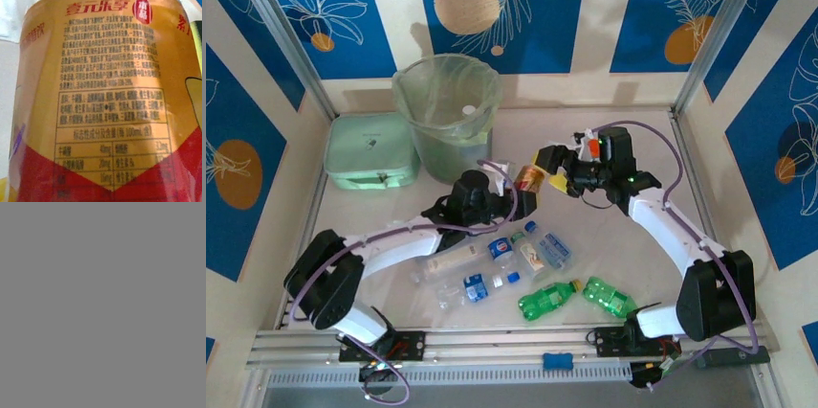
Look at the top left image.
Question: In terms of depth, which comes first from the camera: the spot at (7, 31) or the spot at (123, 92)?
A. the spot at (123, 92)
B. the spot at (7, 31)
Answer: A

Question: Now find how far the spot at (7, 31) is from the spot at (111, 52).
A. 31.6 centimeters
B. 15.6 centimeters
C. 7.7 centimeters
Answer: A

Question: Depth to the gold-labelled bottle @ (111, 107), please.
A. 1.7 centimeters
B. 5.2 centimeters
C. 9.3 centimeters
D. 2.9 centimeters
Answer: B

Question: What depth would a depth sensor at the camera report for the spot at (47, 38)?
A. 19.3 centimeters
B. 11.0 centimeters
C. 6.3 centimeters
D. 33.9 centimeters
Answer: C

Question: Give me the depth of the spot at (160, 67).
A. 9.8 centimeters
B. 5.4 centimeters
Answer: B

